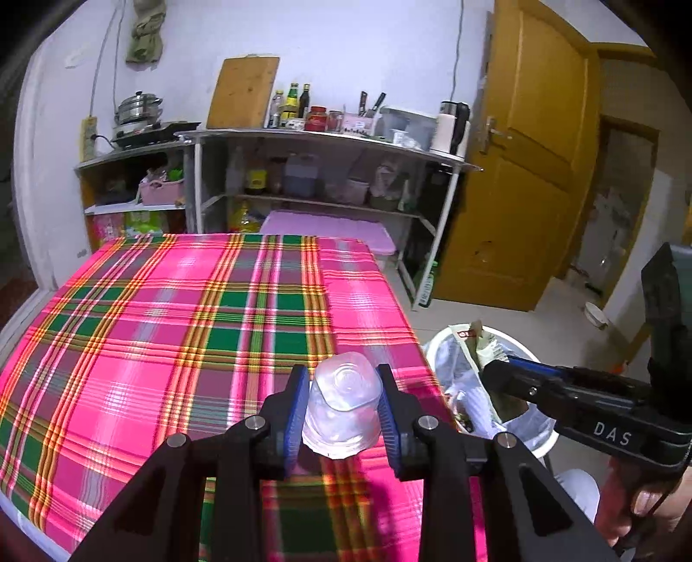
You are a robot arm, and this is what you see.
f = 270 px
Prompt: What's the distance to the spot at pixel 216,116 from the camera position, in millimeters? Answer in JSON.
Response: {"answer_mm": 966}

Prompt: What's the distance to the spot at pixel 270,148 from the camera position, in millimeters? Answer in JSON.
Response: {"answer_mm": 1072}

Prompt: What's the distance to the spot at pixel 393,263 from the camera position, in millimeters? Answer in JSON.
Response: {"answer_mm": 1589}

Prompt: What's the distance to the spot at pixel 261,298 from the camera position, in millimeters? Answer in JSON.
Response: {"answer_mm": 340}

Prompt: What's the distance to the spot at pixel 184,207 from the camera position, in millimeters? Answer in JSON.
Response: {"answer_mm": 878}

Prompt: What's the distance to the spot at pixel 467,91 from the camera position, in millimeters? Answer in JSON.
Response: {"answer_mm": 977}

